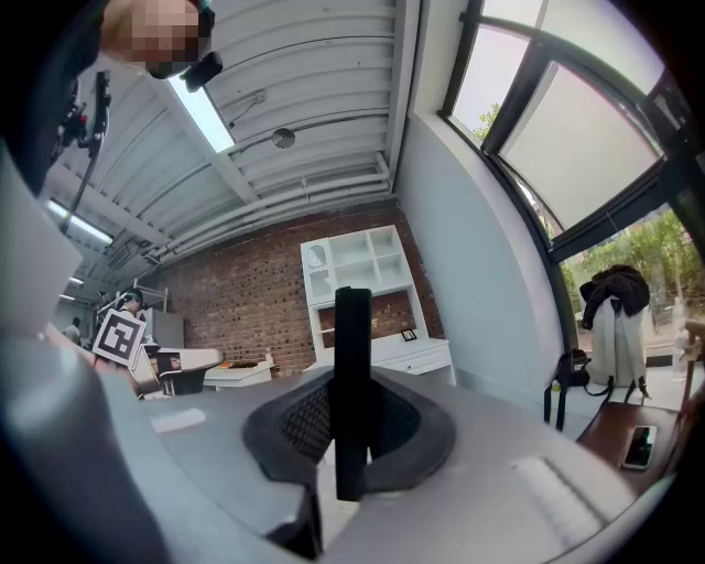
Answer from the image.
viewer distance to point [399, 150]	1.55 m
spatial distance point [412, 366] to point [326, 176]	2.28 m
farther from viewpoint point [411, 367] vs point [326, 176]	point [326, 176]
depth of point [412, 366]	0.95 m
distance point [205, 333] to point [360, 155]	3.02 m
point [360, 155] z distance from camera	1.77 m
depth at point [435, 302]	1.71 m
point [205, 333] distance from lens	1.71 m
